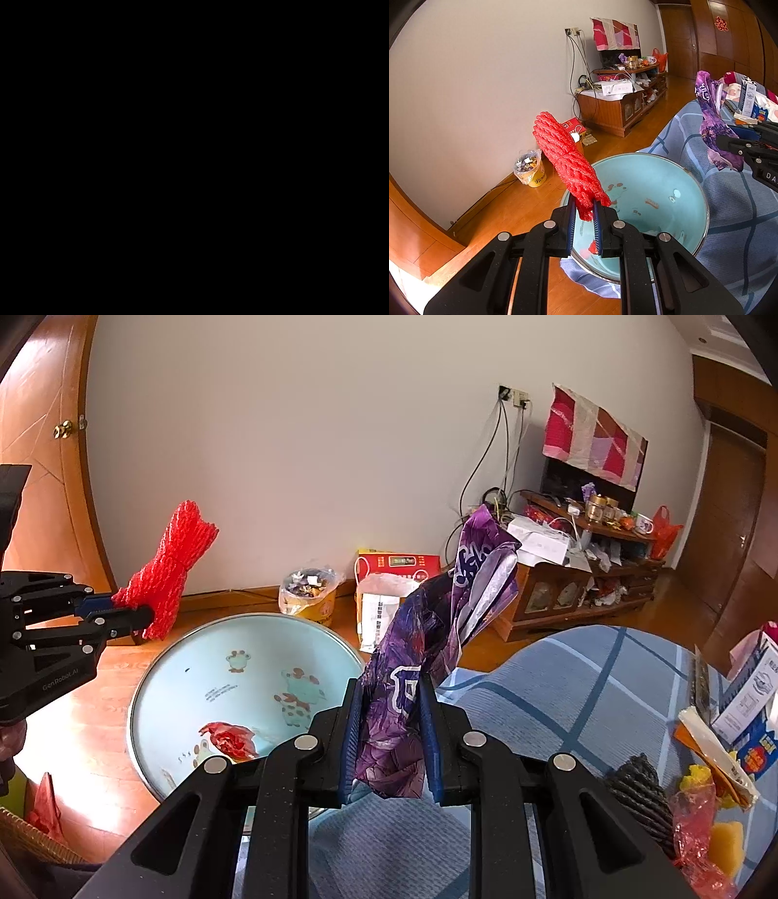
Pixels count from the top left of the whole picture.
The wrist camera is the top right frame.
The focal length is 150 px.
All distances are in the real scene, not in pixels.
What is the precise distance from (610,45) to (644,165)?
147.2cm

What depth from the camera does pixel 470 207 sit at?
3.094ft

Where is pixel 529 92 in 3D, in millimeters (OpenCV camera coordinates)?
(-428, -537, 1047)

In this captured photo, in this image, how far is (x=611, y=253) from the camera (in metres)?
0.063

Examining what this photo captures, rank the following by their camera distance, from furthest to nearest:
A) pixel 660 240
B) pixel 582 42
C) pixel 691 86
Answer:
pixel 691 86 > pixel 582 42 > pixel 660 240

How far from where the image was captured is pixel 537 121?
14.5cm

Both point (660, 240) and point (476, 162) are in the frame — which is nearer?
point (660, 240)

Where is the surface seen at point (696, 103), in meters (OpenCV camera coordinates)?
(0.356, -0.178, 0.353)

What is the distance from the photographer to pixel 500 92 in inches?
34.80

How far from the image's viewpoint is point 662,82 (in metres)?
1.729

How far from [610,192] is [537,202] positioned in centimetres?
78.9

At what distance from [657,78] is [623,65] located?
0.602 metres

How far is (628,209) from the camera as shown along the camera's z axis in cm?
36.4

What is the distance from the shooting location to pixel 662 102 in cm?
177.8

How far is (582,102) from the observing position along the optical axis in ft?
4.480

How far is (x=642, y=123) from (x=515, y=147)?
123.3cm
